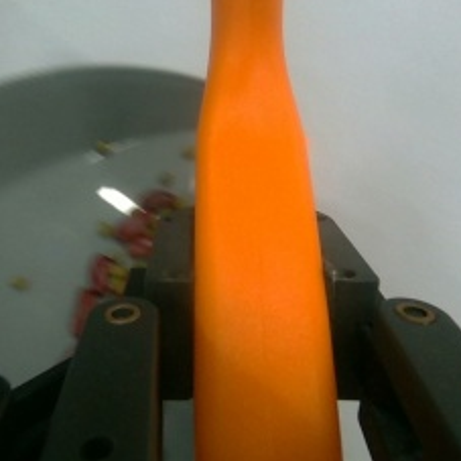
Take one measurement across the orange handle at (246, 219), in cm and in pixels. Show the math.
Physical size ~ 2.3 cm
Edge pixels: (195, 219), (315, 219)
Apparent size = 315 - 195 = 120 px
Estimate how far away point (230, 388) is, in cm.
7.0
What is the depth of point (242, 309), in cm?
7.5
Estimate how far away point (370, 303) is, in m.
0.078
